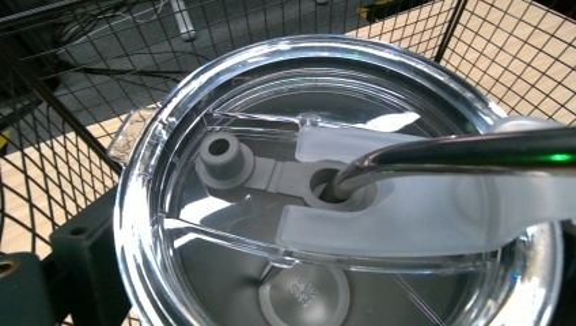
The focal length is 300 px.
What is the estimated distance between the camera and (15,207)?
0.871 feet

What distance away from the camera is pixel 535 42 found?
0.36 metres

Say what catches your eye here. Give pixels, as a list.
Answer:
- metal straw [462, 154]
- basket mesh [515, 41]
- clear plastic lid [224, 224]

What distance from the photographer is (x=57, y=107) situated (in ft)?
0.55

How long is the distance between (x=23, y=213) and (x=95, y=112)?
113.1 centimetres

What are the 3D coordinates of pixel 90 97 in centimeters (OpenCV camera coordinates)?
(-85.4, -28.6, 126.4)

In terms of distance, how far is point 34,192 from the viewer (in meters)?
0.28

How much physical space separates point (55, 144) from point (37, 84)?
0.633 feet

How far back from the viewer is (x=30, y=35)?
1.19 metres

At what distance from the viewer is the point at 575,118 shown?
289mm

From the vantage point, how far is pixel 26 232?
9.87 inches

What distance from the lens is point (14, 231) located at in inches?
9.91

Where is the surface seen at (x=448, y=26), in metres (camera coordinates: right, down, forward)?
(0.156, -0.132, 0.283)

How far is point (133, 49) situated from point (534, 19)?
158.0 centimetres
